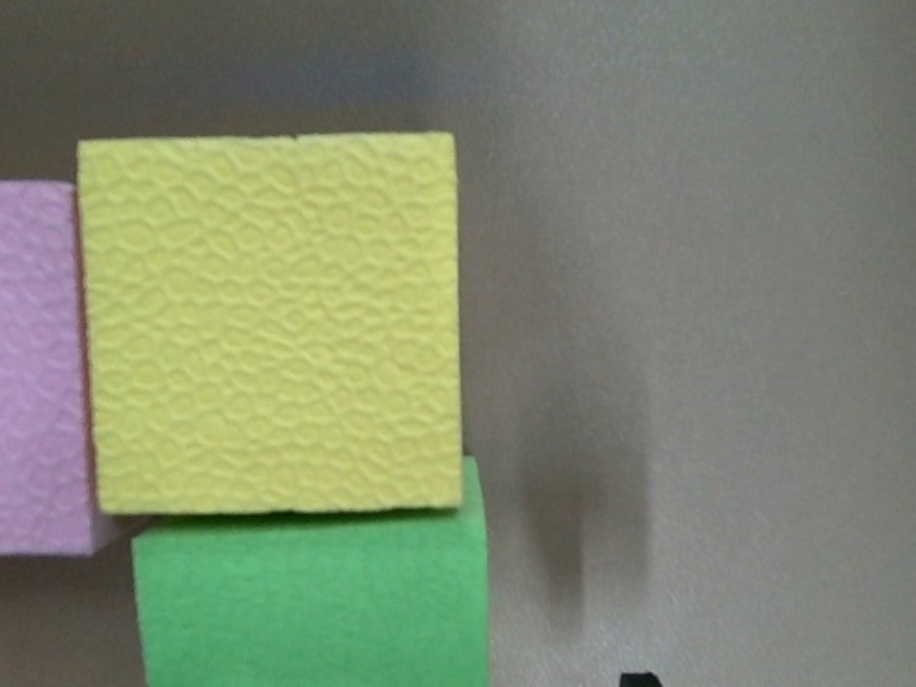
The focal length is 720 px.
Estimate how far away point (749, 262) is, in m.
0.175
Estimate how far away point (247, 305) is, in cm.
11.3
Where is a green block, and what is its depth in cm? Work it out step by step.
Location: (316, 646)
Endpoints: (150, 683), (487, 655)
Size in the image = √((487 - 150)² + (683 - 655)²) = 338 px
True size ≈ 5.6 cm
Depth = focal length · true size / size in the image = 720 · 5.6 / 338 = 11.9 cm
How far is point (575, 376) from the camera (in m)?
0.177
